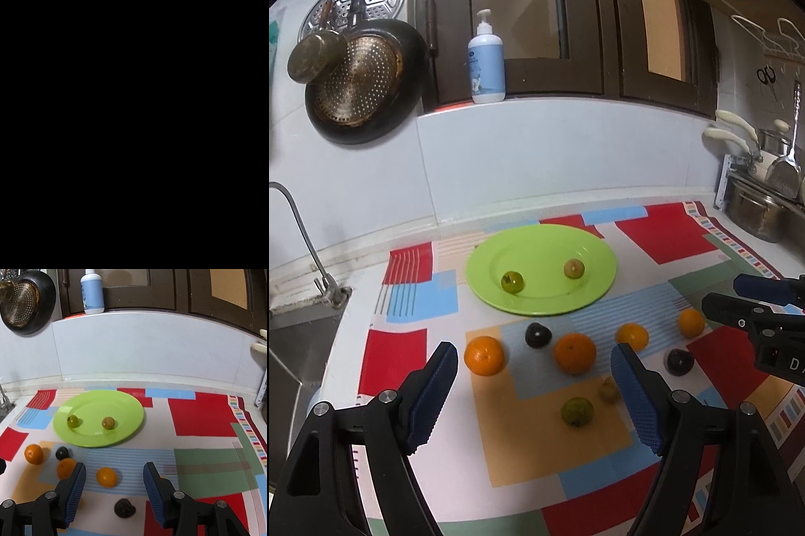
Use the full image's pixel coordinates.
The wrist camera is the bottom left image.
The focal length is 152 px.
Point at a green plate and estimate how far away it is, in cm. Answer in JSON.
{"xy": [100, 403], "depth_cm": 40.8}
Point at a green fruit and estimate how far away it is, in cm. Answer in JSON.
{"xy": [72, 420], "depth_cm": 32.7}
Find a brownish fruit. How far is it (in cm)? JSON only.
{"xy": [108, 422], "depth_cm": 31.6}
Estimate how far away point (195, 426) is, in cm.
32.5
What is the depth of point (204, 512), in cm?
6.3
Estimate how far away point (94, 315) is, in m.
0.33
